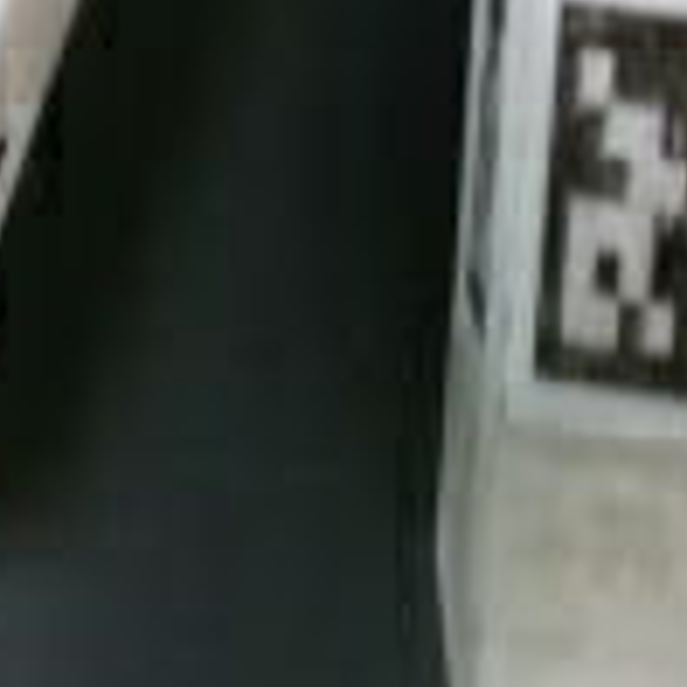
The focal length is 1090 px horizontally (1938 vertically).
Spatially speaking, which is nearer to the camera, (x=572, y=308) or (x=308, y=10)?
(x=572, y=308)

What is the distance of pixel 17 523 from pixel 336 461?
1.55 inches

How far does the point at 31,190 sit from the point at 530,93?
6.2 centimetres

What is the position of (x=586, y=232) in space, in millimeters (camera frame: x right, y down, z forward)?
(22, -6, 99)

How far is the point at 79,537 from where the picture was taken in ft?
0.44

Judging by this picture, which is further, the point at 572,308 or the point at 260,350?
the point at 260,350

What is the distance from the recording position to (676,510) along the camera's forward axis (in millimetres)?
102

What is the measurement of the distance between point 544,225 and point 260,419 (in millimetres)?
45

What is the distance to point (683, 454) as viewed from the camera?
0.10 metres

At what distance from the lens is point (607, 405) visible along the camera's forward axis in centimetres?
10.1

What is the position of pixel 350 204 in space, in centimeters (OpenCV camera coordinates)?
(0.1, -0.9, 12.9)

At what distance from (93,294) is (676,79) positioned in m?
0.07

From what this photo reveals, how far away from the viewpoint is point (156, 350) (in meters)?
0.13

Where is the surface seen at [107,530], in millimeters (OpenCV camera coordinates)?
(-29, 13, 134)

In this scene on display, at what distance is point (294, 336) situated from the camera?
131 millimetres

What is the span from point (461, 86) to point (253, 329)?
29mm

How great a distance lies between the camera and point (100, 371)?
132 millimetres

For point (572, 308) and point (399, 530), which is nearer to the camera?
point (572, 308)

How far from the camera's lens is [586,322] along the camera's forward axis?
0.327 feet

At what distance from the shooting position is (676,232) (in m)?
0.10
